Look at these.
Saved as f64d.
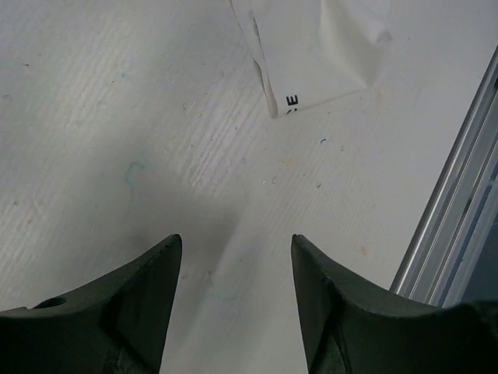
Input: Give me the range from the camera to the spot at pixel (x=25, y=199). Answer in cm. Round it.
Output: Roughly 14 centimetres.
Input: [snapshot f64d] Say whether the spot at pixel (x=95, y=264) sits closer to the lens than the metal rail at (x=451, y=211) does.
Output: yes
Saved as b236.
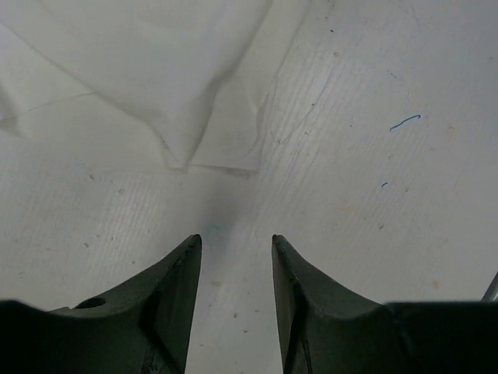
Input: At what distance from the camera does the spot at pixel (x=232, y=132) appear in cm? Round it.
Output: Depth: 19 centimetres.
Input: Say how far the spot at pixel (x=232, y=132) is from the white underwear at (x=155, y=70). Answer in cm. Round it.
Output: It's about 6 centimetres.
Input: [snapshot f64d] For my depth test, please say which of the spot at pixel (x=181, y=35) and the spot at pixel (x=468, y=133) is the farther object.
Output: The spot at pixel (x=468, y=133) lies farther out.
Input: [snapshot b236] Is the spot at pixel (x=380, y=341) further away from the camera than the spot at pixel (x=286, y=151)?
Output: no
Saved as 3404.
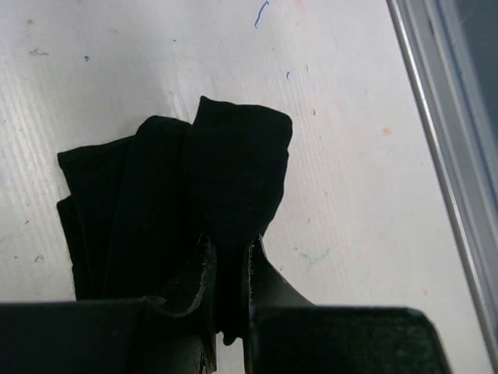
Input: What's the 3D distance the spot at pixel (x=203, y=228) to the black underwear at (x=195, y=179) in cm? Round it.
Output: 2 centimetres or so.
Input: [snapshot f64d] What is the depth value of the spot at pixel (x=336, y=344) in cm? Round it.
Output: Approximately 8 centimetres.
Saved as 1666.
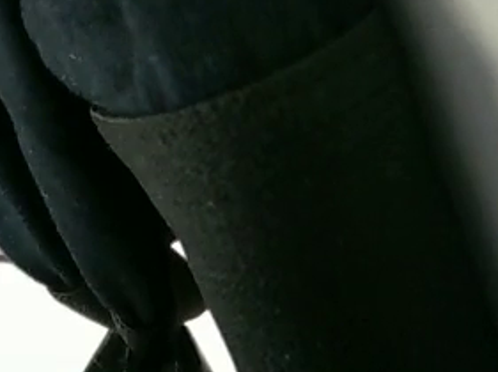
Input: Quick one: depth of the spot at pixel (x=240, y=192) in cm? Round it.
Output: That's 7 centimetres.
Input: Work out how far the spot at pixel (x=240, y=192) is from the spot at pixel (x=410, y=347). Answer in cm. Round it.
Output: ~2 centimetres
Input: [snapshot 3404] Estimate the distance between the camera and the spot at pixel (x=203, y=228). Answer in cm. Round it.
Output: Depth: 13 centimetres.
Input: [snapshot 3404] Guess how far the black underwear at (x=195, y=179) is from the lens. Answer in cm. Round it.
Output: 14 centimetres.
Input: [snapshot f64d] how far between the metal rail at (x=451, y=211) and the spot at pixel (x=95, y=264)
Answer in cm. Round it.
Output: roughly 29 centimetres
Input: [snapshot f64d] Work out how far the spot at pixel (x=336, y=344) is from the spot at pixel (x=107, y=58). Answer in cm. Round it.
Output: Looks like 15 centimetres.
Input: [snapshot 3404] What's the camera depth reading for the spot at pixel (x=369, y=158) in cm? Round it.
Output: The camera is 23 centimetres from the spot at pixel (x=369, y=158).
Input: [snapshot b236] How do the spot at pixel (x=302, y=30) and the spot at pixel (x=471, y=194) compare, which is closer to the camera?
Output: It's the spot at pixel (x=302, y=30).
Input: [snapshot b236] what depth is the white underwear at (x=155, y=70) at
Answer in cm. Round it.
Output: I'd say 17 centimetres.
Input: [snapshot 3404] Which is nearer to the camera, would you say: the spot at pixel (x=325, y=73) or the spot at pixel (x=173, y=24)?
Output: The spot at pixel (x=173, y=24) is in front.
